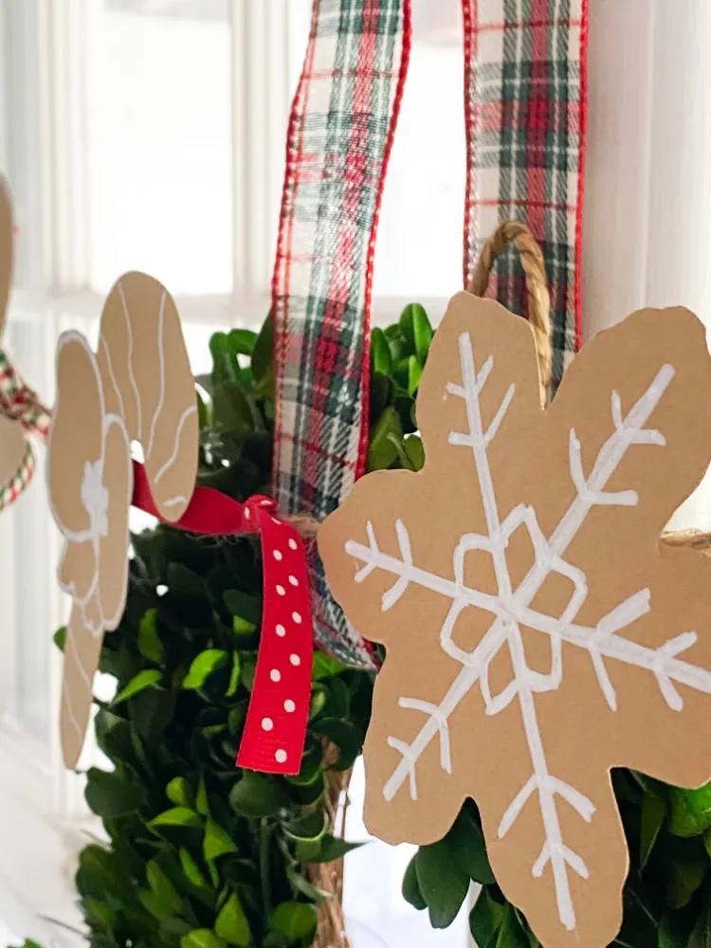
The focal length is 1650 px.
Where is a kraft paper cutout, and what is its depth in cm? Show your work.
Location: (104, 466)
Opposite edges: (66, 762), (146, 277)
Size in pixels = √((146 - 66)² + (762 - 277)²) = 492 px
Real size ≈ 12.6 cm
Distance = focal length × real size / size in pixels = 1650 × 12.6 / 492 = 42.3 cm
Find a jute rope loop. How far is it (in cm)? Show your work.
Location: (532, 285)
Opposite edges: (501, 221), (547, 399)
Size in pixels = √((547 - 501)² + (399 - 221)²) = 184 px
Real size ≈ 3.9 cm
Distance = focal length × real size / size in pixels = 1650 × 3.9 / 184 = 35.0 cm
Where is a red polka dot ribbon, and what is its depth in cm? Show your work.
Location: (278, 621)
Opposite edges: (227, 496), (298, 772)
Size in pixels = √((298 - 227)² + (772 - 496)²) = 285 px
Real size ≈ 6.4 cm
Distance = focal length × real size / size in pixels = 1650 × 6.4 / 285 = 37.1 cm
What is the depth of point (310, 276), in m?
0.410
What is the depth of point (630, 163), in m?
0.366
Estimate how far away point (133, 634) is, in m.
0.464
